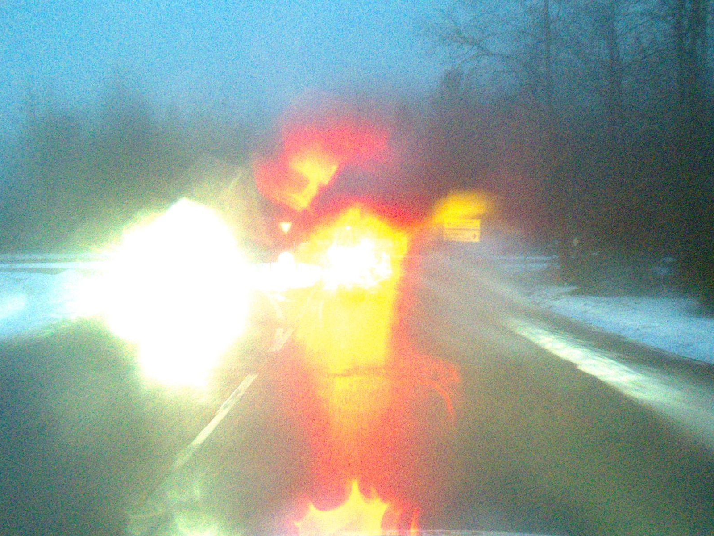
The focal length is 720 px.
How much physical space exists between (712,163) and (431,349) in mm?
13226

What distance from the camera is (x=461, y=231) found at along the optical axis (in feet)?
143

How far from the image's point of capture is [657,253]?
25.1m

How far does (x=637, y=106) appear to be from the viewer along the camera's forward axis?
79.6ft

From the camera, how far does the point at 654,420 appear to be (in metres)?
6.69

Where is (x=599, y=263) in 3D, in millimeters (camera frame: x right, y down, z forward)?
(8706, -158, 25527)

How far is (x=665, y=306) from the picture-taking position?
20.1 metres

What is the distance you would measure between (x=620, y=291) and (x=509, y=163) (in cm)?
1861

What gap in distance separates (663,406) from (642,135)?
15545 mm

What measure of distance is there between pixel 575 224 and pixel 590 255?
542 cm

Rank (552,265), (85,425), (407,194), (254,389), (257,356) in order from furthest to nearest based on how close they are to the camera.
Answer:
(407,194)
(552,265)
(257,356)
(254,389)
(85,425)

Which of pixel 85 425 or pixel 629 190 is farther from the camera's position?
pixel 629 190

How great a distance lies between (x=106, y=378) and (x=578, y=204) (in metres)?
25.3

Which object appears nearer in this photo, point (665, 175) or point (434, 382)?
point (434, 382)

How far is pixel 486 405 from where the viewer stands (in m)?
7.45

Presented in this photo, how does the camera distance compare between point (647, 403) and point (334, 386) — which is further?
point (334, 386)

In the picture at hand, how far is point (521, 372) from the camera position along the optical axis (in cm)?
939

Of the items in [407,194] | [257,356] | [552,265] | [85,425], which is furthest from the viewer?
[407,194]

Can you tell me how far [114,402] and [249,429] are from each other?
6.85 ft

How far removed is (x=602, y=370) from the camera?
9.44 m

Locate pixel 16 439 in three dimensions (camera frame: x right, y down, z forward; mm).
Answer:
(-2866, 1371, 6199)

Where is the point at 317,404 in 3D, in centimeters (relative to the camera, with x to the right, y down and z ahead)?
(-41, 134, 748)

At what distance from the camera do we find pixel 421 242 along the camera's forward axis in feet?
144
